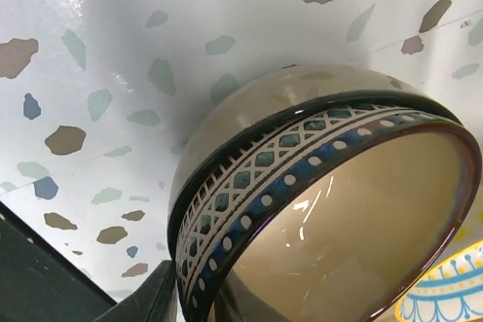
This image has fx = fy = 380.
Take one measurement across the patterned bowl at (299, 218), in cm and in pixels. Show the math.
True size ≈ 10.4 cm
Edge pixels: (168, 241), (480, 162)
Size in the image = √((480 − 168)² + (241 − 162)²) = 322 px
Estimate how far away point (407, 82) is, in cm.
17.4
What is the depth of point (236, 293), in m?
0.10
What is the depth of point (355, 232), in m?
0.17
